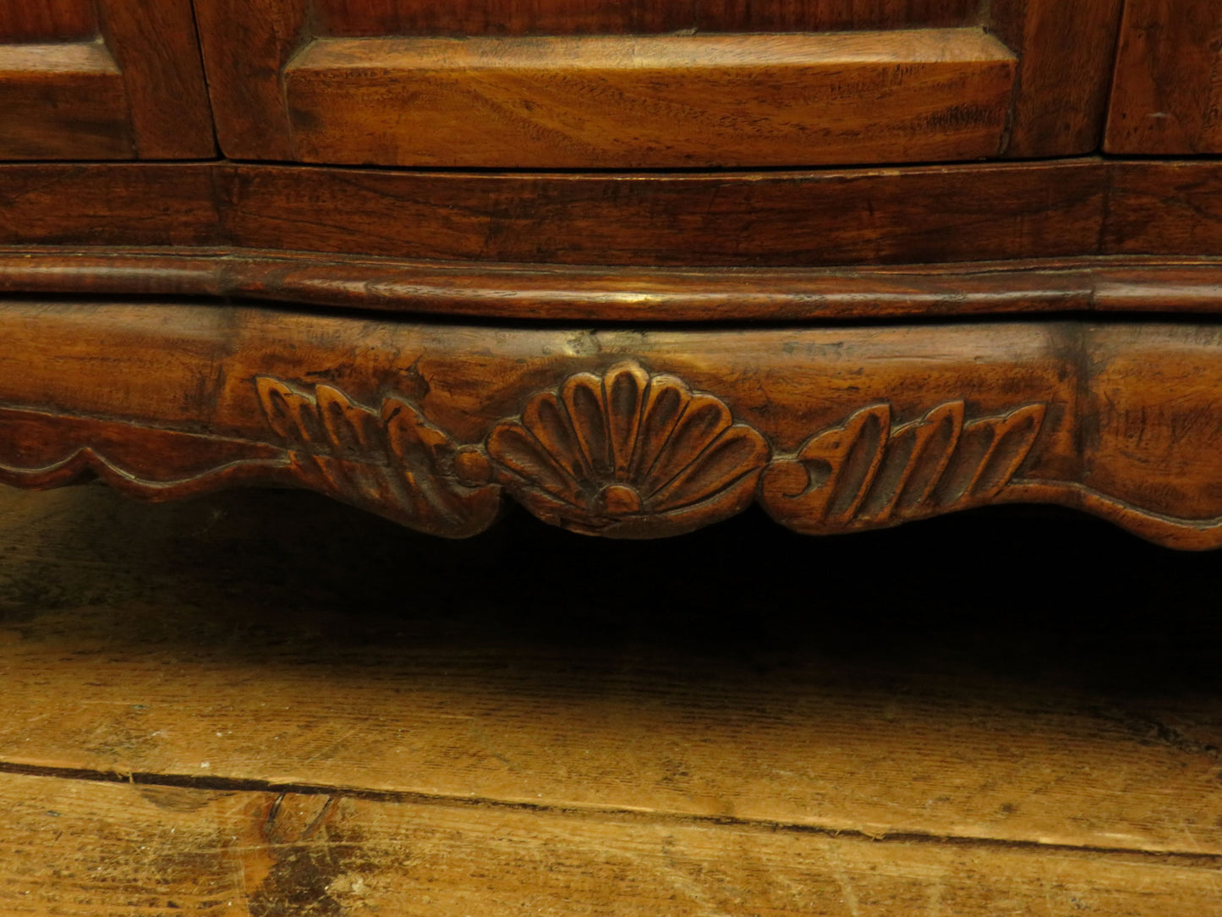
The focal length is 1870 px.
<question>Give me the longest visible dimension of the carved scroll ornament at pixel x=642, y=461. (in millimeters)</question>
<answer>~360 mm.</answer>
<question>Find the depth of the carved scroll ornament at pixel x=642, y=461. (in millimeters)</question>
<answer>~909 mm.</answer>
